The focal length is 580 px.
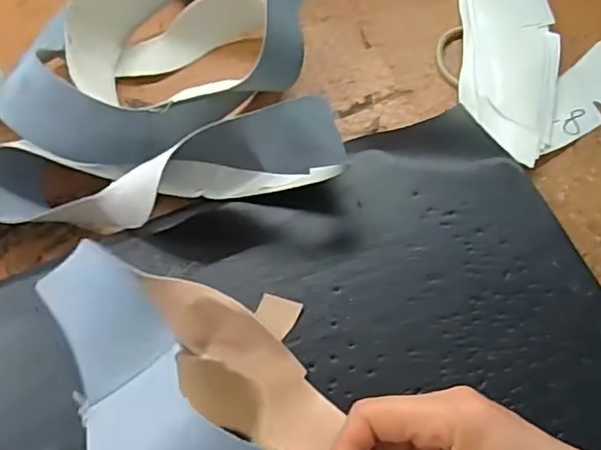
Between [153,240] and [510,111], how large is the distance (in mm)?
292

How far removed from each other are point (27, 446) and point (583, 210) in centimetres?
40.7

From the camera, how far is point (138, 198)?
1.286 ft

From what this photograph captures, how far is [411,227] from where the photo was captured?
407mm

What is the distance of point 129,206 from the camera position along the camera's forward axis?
401 millimetres

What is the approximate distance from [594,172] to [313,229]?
226mm

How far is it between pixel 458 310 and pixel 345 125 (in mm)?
185

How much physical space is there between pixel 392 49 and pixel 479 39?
7.6 centimetres

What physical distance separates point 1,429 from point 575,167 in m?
0.44

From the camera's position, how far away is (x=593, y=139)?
446 millimetres

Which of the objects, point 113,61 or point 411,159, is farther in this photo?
point 113,61

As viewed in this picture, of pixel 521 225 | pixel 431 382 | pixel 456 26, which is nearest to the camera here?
pixel 431 382

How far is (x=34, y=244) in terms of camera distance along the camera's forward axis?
0.46 metres

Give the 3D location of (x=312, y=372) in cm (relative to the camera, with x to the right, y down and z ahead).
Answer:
(0.8, 9.4, 36.8)

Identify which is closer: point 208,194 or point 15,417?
point 15,417

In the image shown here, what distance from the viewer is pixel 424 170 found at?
16.83 inches

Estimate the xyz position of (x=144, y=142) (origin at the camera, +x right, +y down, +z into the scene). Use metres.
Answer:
(-0.104, -0.056, 0.420)

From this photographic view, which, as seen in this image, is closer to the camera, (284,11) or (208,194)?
(284,11)

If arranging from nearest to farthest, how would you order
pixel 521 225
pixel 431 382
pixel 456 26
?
1. pixel 431 382
2. pixel 521 225
3. pixel 456 26

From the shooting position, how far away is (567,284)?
375mm

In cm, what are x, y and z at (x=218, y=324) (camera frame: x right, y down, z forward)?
(-5.0, 6.3, 37.2)

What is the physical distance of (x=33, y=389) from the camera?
38.3cm

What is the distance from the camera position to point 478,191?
0.41 meters
